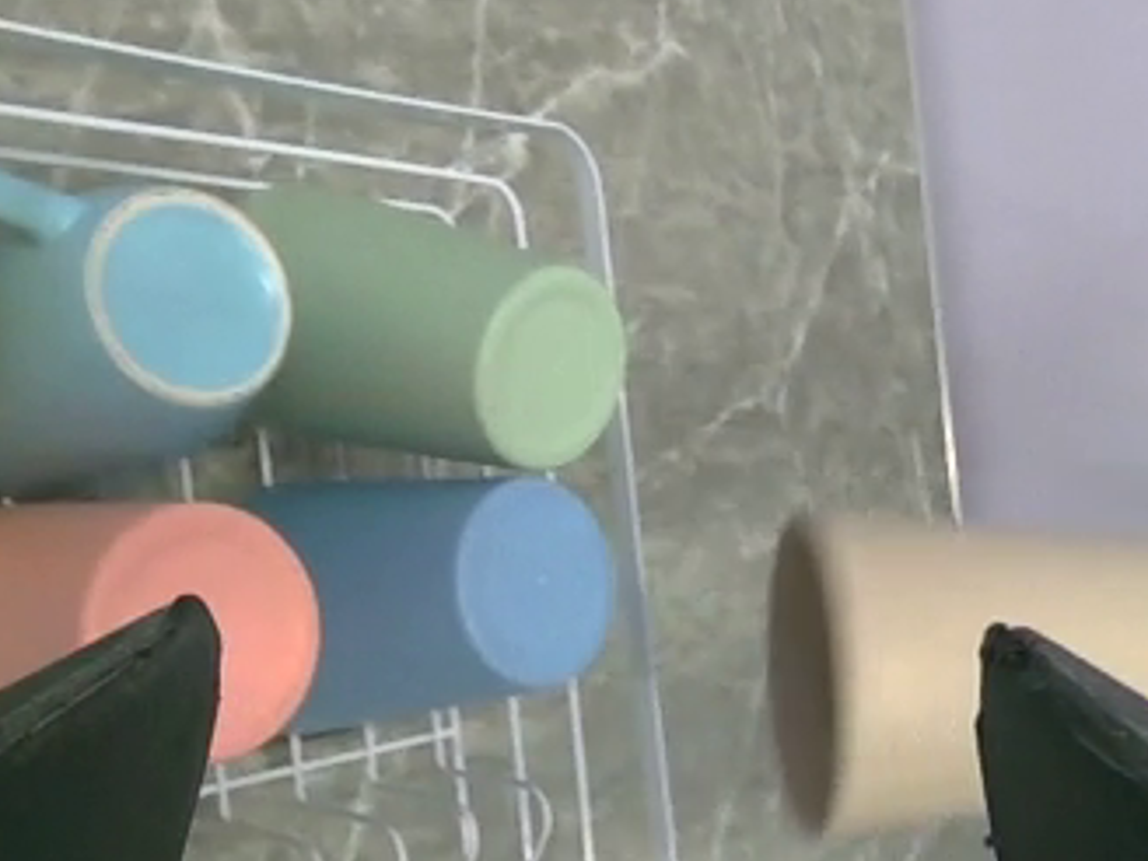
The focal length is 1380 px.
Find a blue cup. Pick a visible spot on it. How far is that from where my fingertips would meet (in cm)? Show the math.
Where the fingertips would meet: pixel (595, 648), depth ≈ 14.9 cm
Blue cup: pixel (463, 589), depth ≈ 37.1 cm
Forward = object depth - fingertip depth = 37.1 - 14.9 = 22.2 cm
Right of the fingertips ≈ -4.4 cm
Down from the fingertips ≈ 1.1 cm
Distance = sqrt(forward^2 + right^2 + down^2) = sqrt(22.2^2 + (-4.4)^2 + 1.1^2) = 22.7 cm
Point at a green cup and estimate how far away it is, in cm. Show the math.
Pixel: (449, 344)
Edge pixels: (410, 449), (444, 224)
Size in pixels = sqrt((444 - 410)^2 + (449 - 224)^2) = 228 px
Actual size ≈ 6.7 cm
Distance = focal length * actual size / size in pixels = 1380 * 6.7 / 228 = 40.6 cm
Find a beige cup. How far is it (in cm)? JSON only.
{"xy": [883, 600], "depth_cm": 33.2}
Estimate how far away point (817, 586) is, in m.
0.343
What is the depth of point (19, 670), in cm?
30.9
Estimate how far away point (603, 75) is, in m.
0.672
